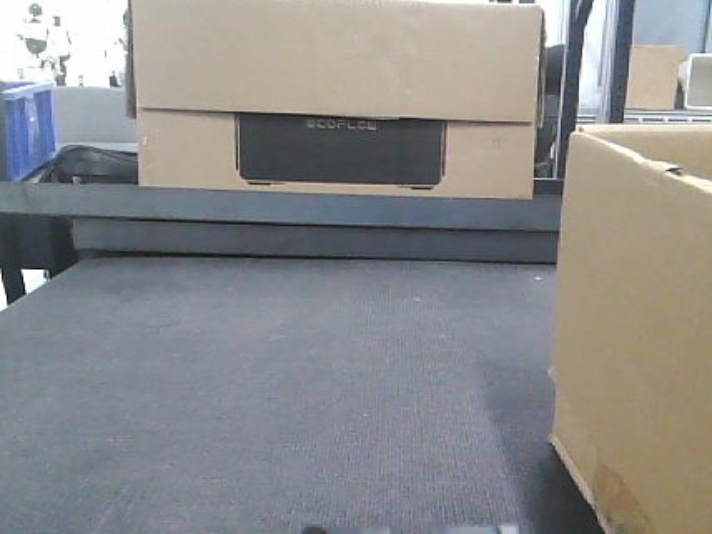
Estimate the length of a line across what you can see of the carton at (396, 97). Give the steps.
True size ≈ 44.6 cm
Edges: (137, 87), (537, 103)
Size in pixels = √((537 - 137)² + (103 - 87)²) = 400 px
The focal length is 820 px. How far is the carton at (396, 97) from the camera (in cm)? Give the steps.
Depth = focal length · true size / size in pixels = 820 · 44.6 / 400 = 91.4 cm
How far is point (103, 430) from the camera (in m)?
0.528
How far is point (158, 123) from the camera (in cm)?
91.2
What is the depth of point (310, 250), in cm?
95.4
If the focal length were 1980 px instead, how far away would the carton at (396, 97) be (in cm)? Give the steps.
Depth = focal length · true size / size in pixels = 1980 · 44.6 / 400 = 220.8 cm
